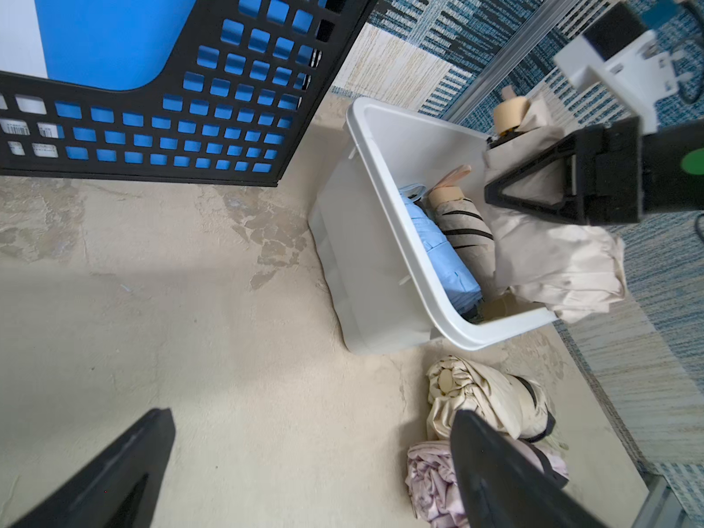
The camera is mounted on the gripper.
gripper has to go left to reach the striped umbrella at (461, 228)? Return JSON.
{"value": false}

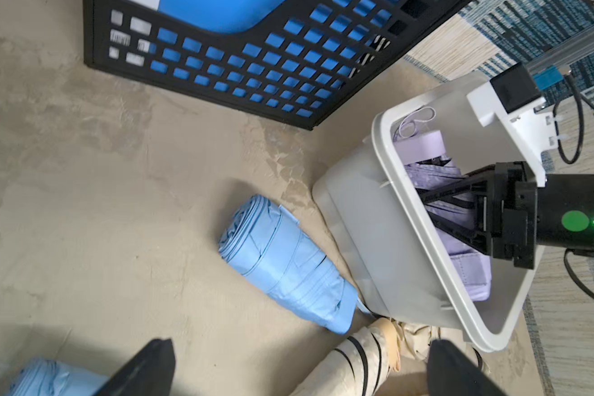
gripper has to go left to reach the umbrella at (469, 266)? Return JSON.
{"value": false}

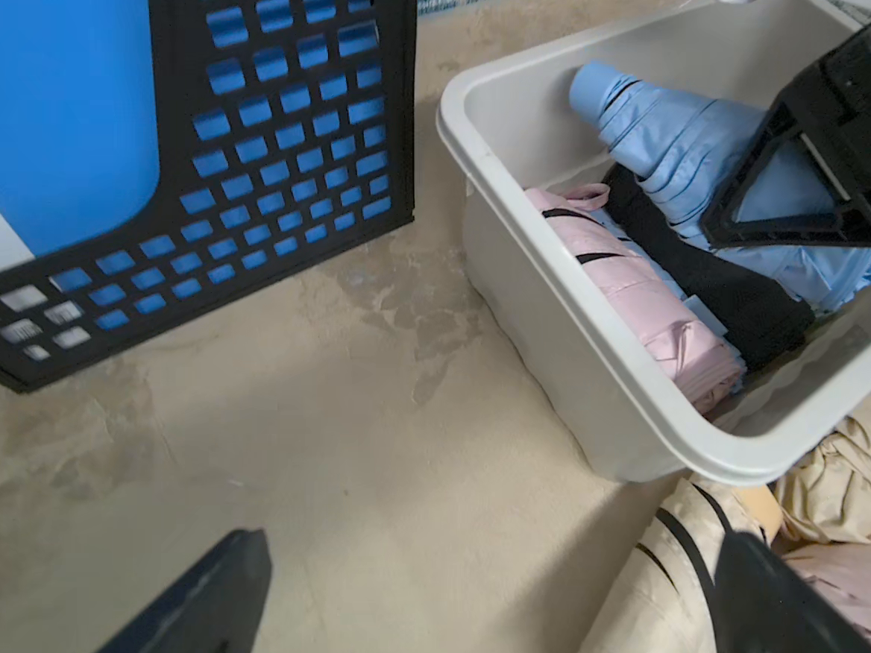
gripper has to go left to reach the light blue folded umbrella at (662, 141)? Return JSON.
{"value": false}

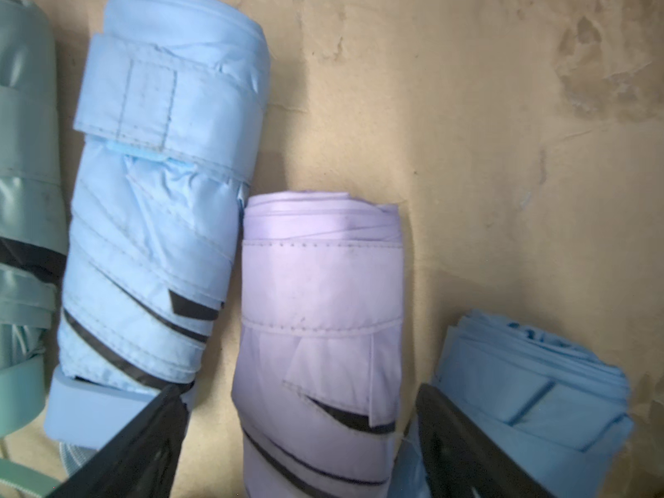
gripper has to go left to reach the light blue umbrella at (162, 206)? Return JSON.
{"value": true}

